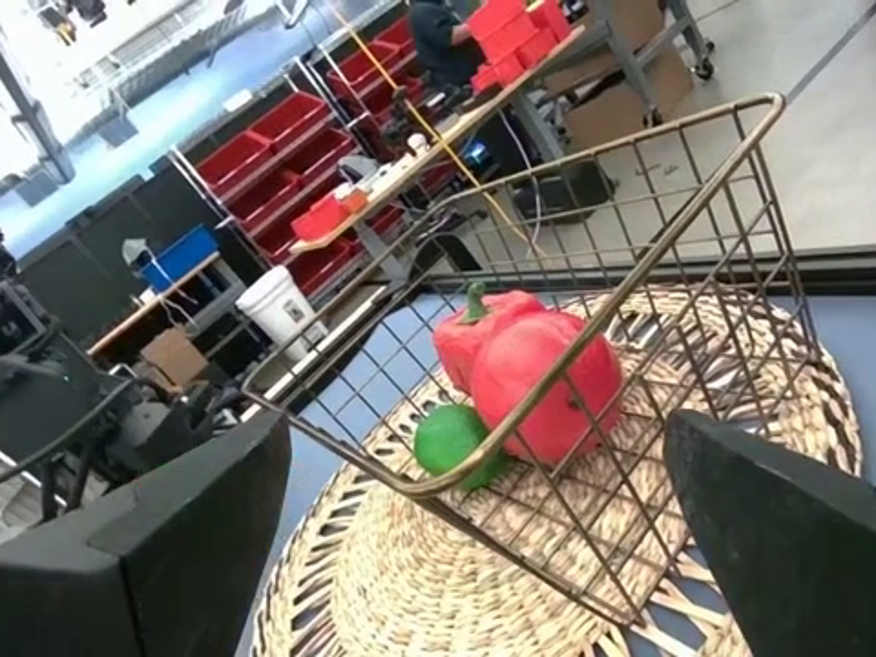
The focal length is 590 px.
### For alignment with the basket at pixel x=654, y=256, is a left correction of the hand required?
no

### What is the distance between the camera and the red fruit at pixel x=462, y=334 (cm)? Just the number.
37.7

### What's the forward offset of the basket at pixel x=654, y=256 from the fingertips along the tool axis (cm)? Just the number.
9.2

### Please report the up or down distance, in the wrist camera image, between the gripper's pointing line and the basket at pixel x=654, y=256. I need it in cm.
1.1 up

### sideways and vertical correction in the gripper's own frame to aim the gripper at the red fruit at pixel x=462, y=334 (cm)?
1.7 right and 7.9 down

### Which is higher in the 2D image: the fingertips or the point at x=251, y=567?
the fingertips

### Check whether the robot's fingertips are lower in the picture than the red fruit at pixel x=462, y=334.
yes

